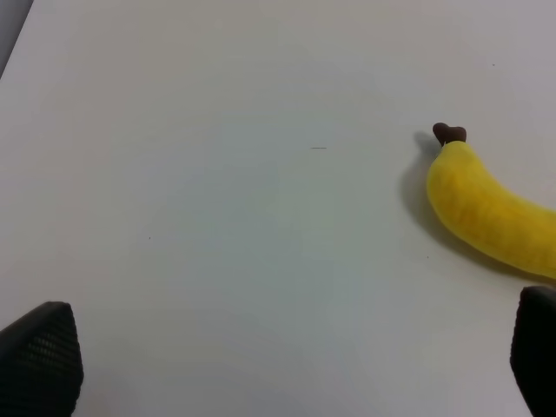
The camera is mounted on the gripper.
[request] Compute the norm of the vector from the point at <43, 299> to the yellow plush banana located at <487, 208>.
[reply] 318 mm
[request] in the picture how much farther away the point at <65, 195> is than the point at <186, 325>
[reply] 55 mm
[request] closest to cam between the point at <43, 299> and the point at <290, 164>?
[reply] the point at <43, 299>
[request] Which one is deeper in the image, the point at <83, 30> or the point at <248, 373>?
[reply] the point at <83, 30>
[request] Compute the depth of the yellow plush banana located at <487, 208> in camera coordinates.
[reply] 376 mm
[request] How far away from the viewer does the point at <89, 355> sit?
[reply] 353 mm
